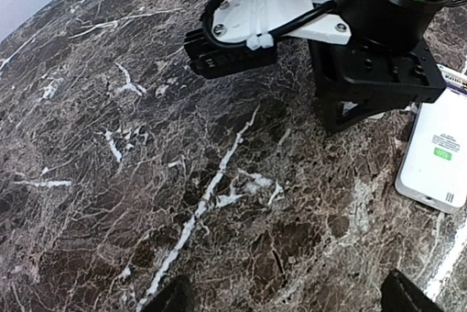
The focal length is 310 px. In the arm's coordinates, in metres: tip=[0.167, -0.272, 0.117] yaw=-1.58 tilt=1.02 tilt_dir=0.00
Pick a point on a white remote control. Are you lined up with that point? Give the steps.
White remote control: at (434, 174)
Where the gripper would land if lowered vertically: (291, 302)
Offset right in the image ≈ 0.106 m
Offset up in the image ≈ 0.078 m
Image right, in the arm's axes = (cos(yaw), sin(yaw)) = (cos(-1.58), sin(-1.58)) = (-0.009, -1.000)
Image up, in the arm's axes = (-sin(yaw), cos(yaw)) = (1.000, -0.009)
Move = offset right × image right + offset up × image up = 0.106 × (-0.009, -1.000) + 0.078 × (1.000, -0.009) = (0.077, -0.107) m
New position = tip + move = (0.167, -0.272) + (0.077, -0.107) = (0.244, -0.379) m
Length of the move = √(0.077² + (-0.107)²) = 0.132 m
Lined up (within 0.02 m)? 0.132 ≥ 0.02, so no
